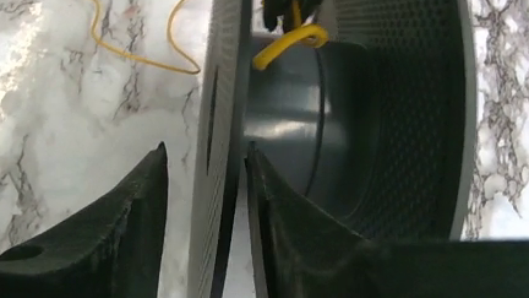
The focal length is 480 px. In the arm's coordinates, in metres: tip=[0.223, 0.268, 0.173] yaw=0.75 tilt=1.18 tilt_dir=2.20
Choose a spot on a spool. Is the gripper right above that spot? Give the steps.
Spool: pixel (363, 120)
Where the gripper would land: (206, 163)
Offset right in the picture ≈ 0.069 m
Offset up in the picture ≈ 0.022 m
Picture right, in the arm's axes = (cos(yaw), sin(yaw)) = (cos(0.75), sin(0.75)) = (0.732, 0.682)
Picture up, in the arm's axes = (-sin(yaw), cos(yaw)) = (-0.682, 0.732)
Move = offset right × picture right + offset up × picture up = 0.069 × (0.732, 0.682) + 0.022 × (-0.682, 0.732) = (0.036, 0.063) m
Goal = tip + move = (0.223, 0.268) + (0.036, 0.063) = (0.259, 0.331) m
Distance to move = √(0.036² + 0.063²) = 0.073 m
Lined up (within 0.02 m)? 0.073 ≥ 0.02, so no
